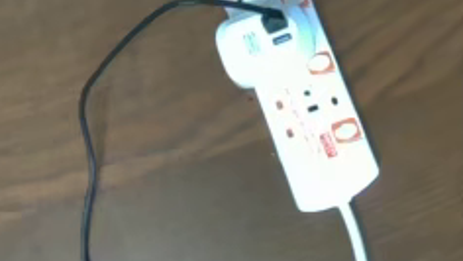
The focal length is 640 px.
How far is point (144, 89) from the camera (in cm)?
52.0
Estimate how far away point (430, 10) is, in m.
0.51
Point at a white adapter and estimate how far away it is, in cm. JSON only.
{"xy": [277, 53], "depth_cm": 45.3}
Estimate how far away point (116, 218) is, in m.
0.50
